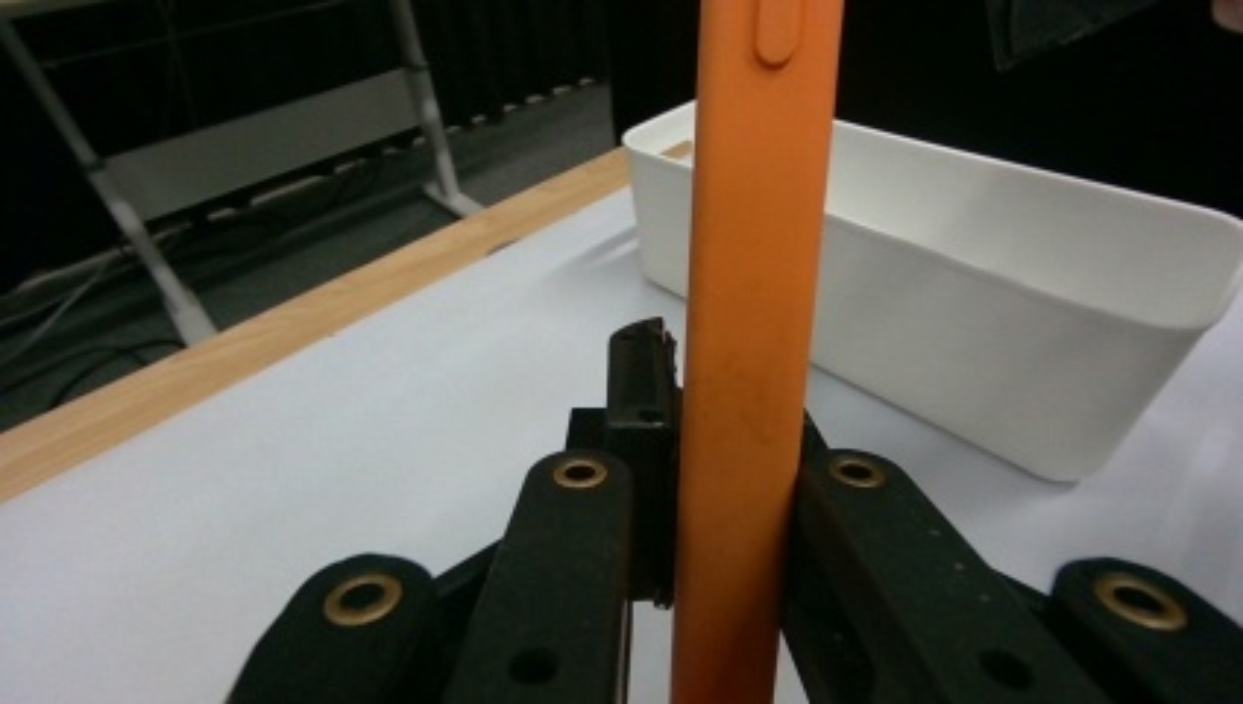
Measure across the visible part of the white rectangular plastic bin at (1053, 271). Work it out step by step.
Actual size ≈ 12.9 cm
Edges: (980, 443), (1044, 175)
Size in pixels = √((1044 − 980)² + (443 − 175)²) = 276 px
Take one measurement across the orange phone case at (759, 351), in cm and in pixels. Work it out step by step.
Actual size ≈ 1.3 cm
Edges: (688, 348), (808, 354)
Size in pixels = √((808 − 688)² + (354 − 348)²) = 120 px
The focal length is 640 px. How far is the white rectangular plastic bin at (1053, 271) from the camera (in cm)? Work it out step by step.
Depth = focal length × actual size ÷ size in pixels = 640 × 12.9 ÷ 276 = 29.9 cm
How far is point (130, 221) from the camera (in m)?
1.365
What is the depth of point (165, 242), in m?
1.840
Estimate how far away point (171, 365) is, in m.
0.416
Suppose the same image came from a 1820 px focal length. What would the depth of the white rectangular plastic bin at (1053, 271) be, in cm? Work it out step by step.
Depth = focal length × actual size ÷ size in pixels = 1820 × 12.9 ÷ 276 = 85.1 cm
